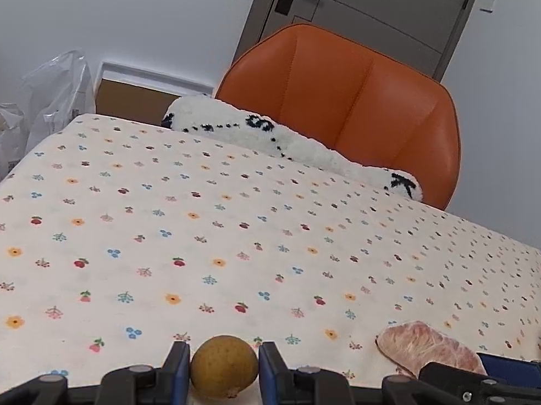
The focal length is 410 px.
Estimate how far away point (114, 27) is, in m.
1.364
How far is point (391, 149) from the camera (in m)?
0.736
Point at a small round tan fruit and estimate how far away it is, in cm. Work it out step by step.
Location: (224, 369)
Edge pixels: (224, 335), (224, 398)
Size in pixels = 398 - 335 = 63 px
Physical size: about 2.4 cm
Depth = focal length * physical size / size in pixels = 410 * 2.4 / 63 = 15.6 cm
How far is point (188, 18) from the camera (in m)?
1.380
